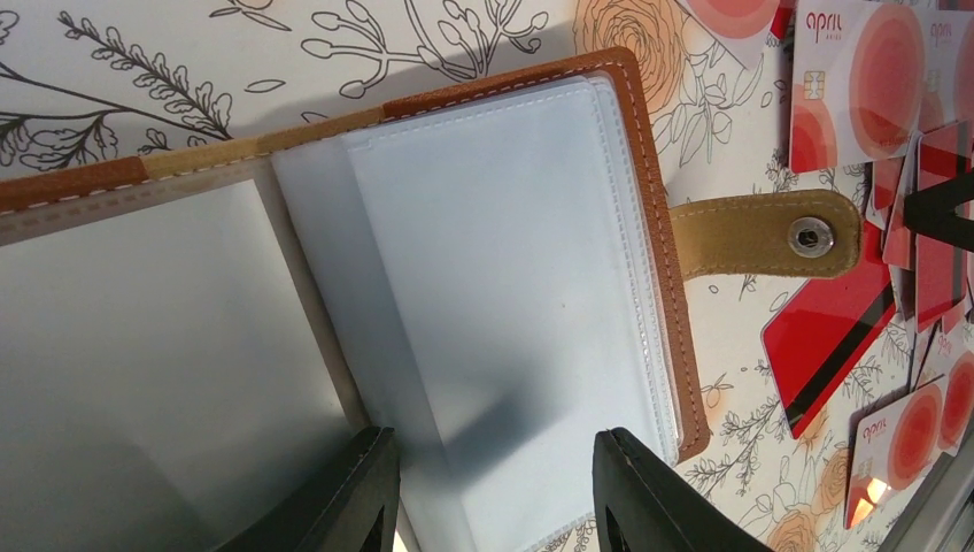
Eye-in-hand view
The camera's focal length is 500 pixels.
If the wallet stays put, which way does the red card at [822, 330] go to reach it, right or left?
left

i need to know: does the wallet go farther from the camera or closer to the camera when it's moved to the red card?
farther

